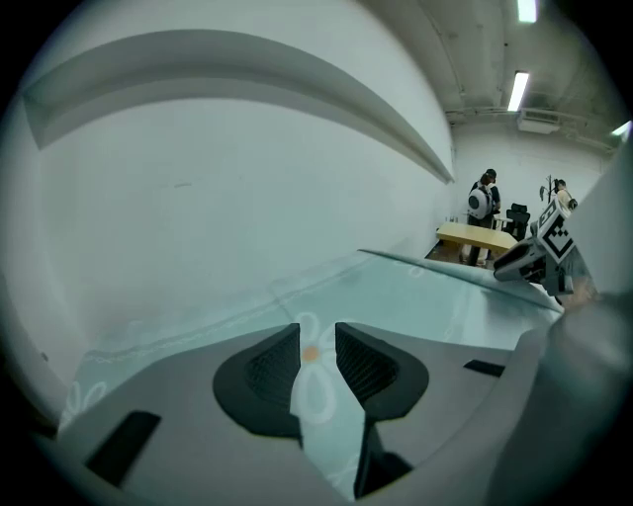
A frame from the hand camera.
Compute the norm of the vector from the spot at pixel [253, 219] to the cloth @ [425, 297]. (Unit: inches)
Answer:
20.7 in
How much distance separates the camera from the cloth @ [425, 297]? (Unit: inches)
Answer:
10.0 in
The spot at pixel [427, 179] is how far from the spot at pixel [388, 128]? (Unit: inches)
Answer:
45.0 in
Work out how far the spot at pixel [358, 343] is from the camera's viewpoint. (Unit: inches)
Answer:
3.2 in
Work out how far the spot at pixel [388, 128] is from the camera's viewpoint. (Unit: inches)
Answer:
32.0 in
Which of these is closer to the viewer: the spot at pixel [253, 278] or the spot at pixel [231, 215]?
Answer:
The spot at pixel [231, 215]
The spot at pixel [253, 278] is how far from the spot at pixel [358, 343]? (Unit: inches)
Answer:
19.9 in
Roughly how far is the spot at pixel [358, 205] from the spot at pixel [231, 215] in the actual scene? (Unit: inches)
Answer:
24.7 in
